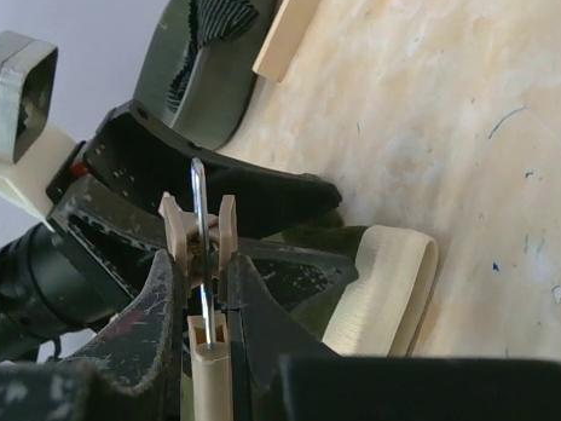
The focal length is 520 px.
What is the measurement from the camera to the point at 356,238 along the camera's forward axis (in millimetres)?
254

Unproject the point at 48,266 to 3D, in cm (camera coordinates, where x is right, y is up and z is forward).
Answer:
(-10.7, -2.6, 23.3)

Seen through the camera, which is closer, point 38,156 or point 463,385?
point 463,385

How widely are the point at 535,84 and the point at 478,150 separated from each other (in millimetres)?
32

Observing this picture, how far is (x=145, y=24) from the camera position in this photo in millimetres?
848

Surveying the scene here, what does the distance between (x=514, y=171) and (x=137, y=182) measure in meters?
0.164

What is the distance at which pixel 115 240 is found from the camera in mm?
197

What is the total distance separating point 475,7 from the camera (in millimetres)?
247

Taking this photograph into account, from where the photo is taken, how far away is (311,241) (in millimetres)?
280

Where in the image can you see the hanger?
(208,405)

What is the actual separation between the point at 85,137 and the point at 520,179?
763 mm

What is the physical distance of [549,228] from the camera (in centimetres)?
18.3

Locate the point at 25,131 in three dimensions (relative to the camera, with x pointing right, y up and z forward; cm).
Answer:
(-10.4, 3.2, 20.3)

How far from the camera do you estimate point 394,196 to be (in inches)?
10.22

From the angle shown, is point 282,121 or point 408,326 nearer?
point 408,326

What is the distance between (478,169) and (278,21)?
24.4cm

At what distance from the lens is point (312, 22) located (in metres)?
0.410
